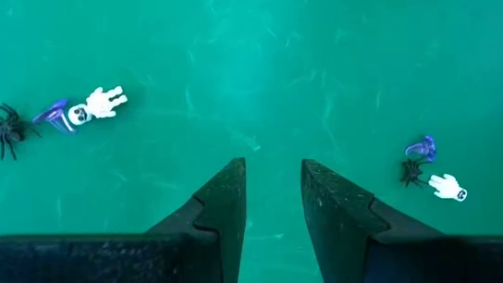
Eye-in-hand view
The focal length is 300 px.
<question>Printed on a clear overhead transparency and flipped over, which side of the purple hat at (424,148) would the white skeleton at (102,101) show up on, right or left?</question>
<answer>Right.</answer>
<question>In photo terms, if a rope tied to the white skeleton is pulled rightwards, does the white skeleton move toward the centre or away from the centre?</question>
<answer>Toward the centre.</answer>
<question>Would a rightward sideways sweep of the gripper, in the camera's view, be the direction that could clip the purple hat?</question>
<answer>Yes.</answer>
<question>Hand placement for shoving the black spider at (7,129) toward the gripper: left or right side of it, from the camera's view?</question>
<answer>Left.</answer>
<question>Where should a robot be, left or right of the black spider, to push it away from the side edge of the picture it's nearest?</question>
<answer>Left.</answer>
